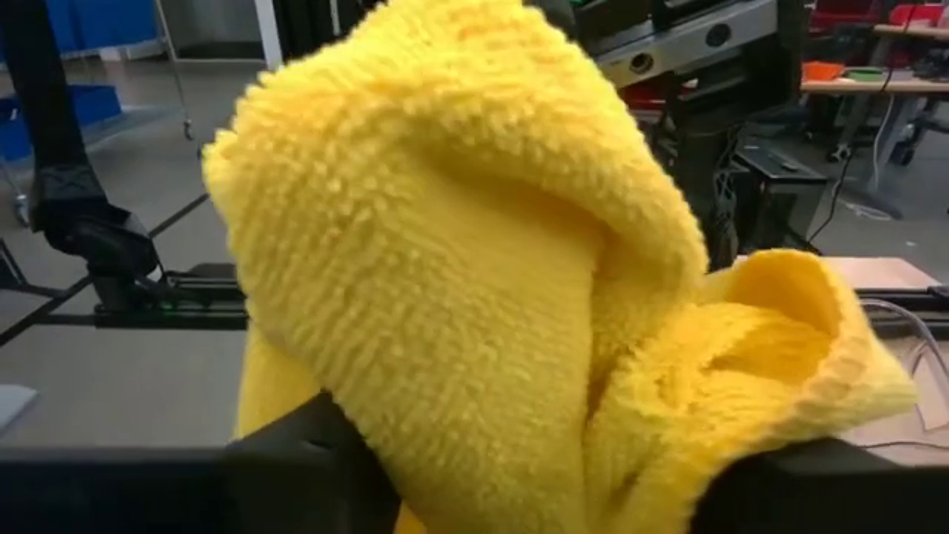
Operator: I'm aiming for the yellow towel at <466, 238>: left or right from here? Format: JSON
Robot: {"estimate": "left"}
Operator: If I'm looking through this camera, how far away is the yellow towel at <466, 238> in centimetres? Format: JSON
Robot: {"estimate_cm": 6.8}
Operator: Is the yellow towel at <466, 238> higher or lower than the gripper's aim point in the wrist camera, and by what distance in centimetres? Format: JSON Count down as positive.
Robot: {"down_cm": -3.6}
